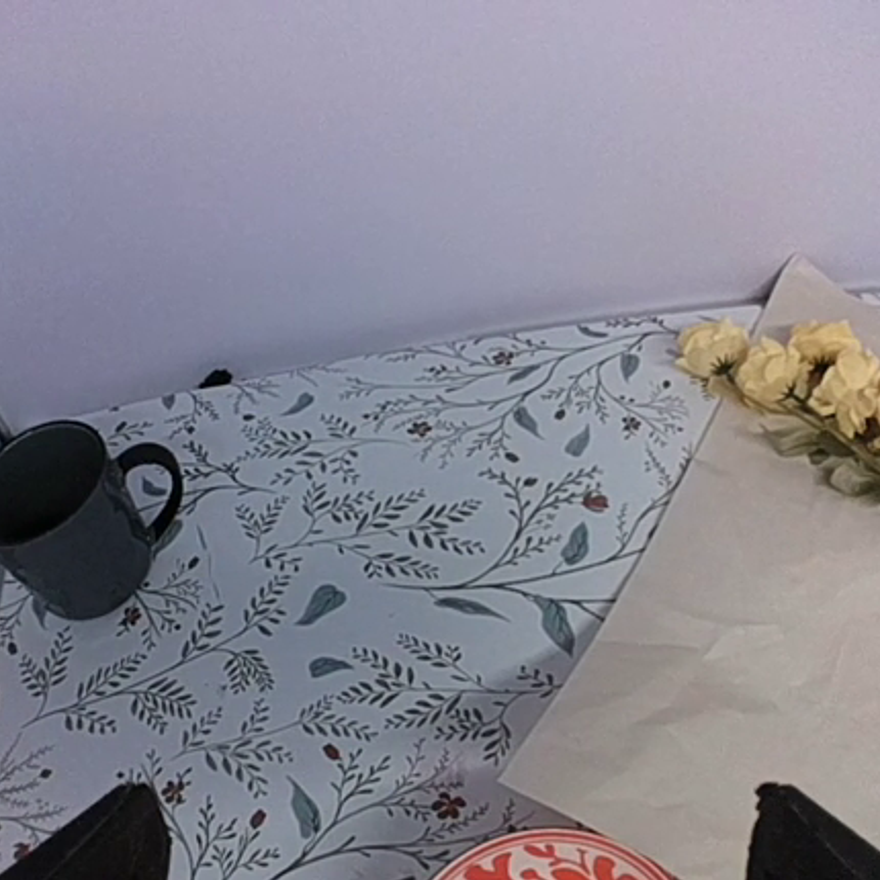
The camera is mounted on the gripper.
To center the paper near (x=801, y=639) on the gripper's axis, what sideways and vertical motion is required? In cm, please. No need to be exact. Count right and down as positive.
(+19, +14)

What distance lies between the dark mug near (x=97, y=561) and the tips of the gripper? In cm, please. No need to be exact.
32

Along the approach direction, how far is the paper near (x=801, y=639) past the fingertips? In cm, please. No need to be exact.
21

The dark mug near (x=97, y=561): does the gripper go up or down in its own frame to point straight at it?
down

